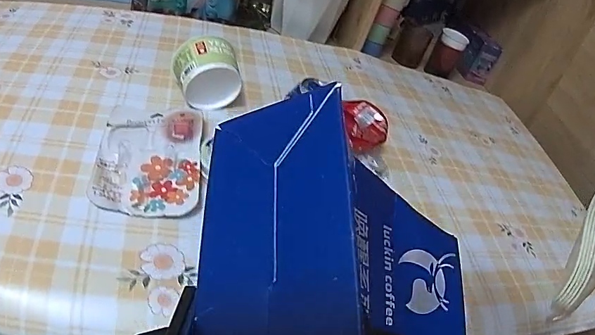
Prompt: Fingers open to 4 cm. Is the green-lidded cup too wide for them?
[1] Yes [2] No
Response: 1

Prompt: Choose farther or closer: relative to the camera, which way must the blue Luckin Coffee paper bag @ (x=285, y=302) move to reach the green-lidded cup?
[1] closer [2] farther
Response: 2

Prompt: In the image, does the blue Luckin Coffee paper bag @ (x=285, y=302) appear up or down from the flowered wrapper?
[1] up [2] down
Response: 2

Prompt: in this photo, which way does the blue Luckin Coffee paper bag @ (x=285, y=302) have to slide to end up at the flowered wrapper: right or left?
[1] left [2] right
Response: 1

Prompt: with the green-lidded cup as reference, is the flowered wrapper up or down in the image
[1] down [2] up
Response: 1

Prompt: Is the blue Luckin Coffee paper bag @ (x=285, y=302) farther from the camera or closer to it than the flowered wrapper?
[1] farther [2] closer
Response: 2

